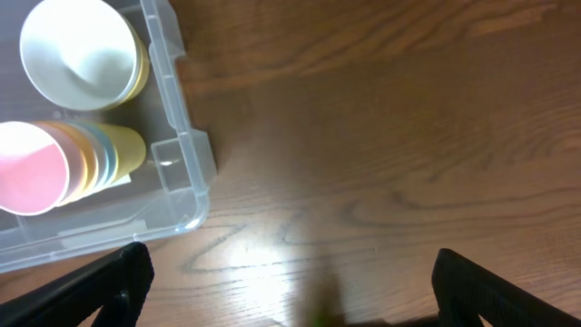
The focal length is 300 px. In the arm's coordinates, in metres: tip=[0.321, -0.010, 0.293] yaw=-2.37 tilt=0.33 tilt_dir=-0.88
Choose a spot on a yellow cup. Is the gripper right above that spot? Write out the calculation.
Yellow cup: pixel (125, 139)
Spot straight below the gripper: (282, 165)
Error right in the image ~ -0.181 m
Error up in the image ~ 0.036 m
Image right, in the arm's axes = (cos(yaw), sin(yaw)) = (cos(-2.37), sin(-2.37)) = (-0.717, -0.697)
Image up, in the arm's axes = (-sin(yaw), cos(yaw)) = (0.697, -0.717)
Move = error right * image right + error up * image up = -0.181 * (-0.717, -0.697) + 0.036 * (0.697, -0.717) = (0.155, 0.100) m
New position = tip + move = (0.321, -0.010) + (0.155, 0.100) = (0.476, 0.090) m
Length of the move = sqrt(0.155**2 + 0.100**2) = 0.184 m
Lined up (within 0.02 m)? 0.184 >= 0.02, so no
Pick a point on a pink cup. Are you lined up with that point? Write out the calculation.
Pink cup: pixel (34, 176)
Spot straight below the gripper: (282, 165)
Error right in the image ~ -0.204 m
Error up in the image ~ 0.009 m (measured parallel to the ground, though from here the point appears below the landing spot)
Image right, in the arm's axes = (cos(yaw), sin(yaw)) = (cos(-2.37), sin(-2.37)) = (-0.717, -0.697)
Image up, in the arm's axes = (-sin(yaw), cos(yaw)) = (0.697, -0.717)
Move = error right * image right + error up * image up = -0.204 * (-0.717, -0.697) + 0.009 * (0.697, -0.717) = (0.153, 0.136) m
New position = tip + move = (0.321, -0.010) + (0.153, 0.136) = (0.474, 0.126) m
Length of the move = sqrt(0.153**2 + 0.136**2) = 0.205 m
Lined up (within 0.02 m)? 0.205 >= 0.02, so no
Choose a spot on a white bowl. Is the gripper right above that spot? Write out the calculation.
White bowl: pixel (79, 45)
Spot straight below the gripper: (282, 165)
Error right in the image ~ -0.242 m
Error up in the image ~ 0.146 m
Image right, in the arm's axes = (cos(yaw), sin(yaw)) = (cos(-2.37), sin(-2.37)) = (-0.717, -0.697)
Image up, in the arm's axes = (-sin(yaw), cos(yaw)) = (0.697, -0.717)
Move = error right * image right + error up * image up = -0.242 * (-0.717, -0.697) + 0.146 * (0.697, -0.717) = (0.275, 0.064) m
New position = tip + move = (0.321, -0.010) + (0.275, 0.064) = (0.596, 0.054) m
Length of the move = sqrt(0.275**2 + 0.064**2) = 0.282 m
Lined up (within 0.02 m)? 0.282 >= 0.02, so no
